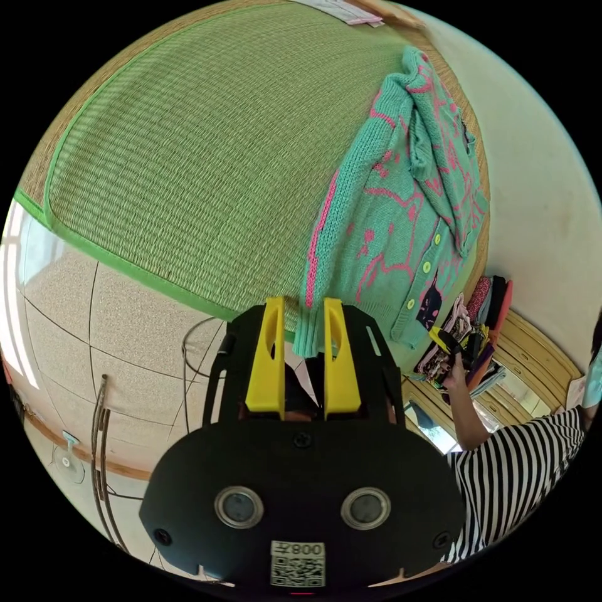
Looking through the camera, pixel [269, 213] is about 0.166 m away.
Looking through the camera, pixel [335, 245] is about 0.200 m away.
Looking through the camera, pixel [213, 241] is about 0.151 m away.
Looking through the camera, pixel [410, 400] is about 1.483 m away.
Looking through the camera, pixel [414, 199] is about 0.229 m away.
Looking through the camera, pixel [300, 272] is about 0.220 m away.
